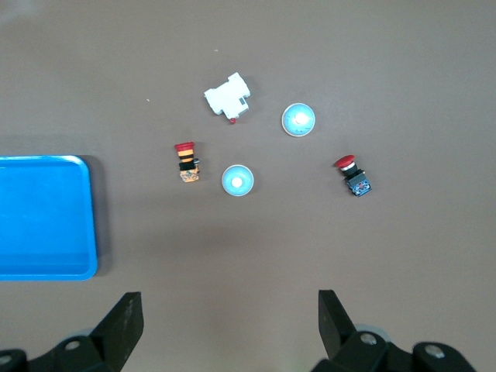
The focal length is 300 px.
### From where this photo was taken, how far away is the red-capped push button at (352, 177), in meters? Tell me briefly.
The camera is 0.579 m from the red-capped push button at (352, 177).

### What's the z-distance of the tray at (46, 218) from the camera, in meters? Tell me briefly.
Estimated at 0.641 m.

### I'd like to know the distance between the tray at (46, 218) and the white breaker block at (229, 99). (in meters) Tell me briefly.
I'd say 0.470 m.

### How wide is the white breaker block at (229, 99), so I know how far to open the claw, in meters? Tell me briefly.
It measures about 0.078 m.

